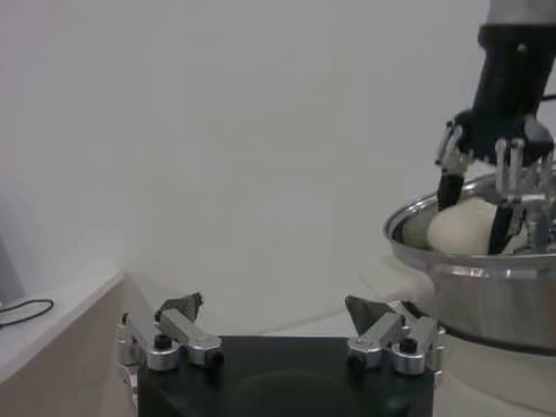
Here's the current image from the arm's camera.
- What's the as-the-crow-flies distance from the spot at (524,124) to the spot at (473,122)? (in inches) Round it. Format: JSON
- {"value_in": 2}
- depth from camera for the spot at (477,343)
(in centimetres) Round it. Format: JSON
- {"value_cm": 30}
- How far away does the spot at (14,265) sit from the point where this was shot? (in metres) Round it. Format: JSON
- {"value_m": 0.72}
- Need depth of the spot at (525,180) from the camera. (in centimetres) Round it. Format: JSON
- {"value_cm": 30}
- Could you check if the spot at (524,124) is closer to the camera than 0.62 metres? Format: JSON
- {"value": true}
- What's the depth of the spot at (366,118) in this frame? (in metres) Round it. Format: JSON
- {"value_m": 0.67}
